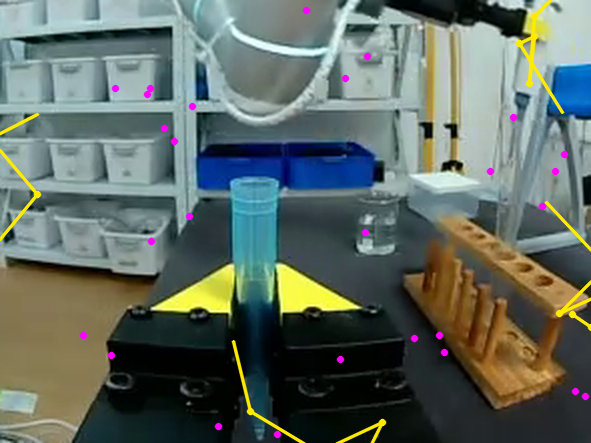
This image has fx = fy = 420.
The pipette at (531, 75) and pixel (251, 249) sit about 0.45 metres from each other.
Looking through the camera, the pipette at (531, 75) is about 0.42 metres away.
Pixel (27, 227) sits 2.08 metres from the camera.
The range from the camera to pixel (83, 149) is 1.93 metres.
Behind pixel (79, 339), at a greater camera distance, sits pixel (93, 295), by 0.38 metres.
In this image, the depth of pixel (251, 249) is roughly 0.12 metres.
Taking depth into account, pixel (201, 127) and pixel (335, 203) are 1.57 metres apart.
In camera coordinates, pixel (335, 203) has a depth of 0.90 metres.
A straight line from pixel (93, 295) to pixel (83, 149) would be 0.75 metres long.
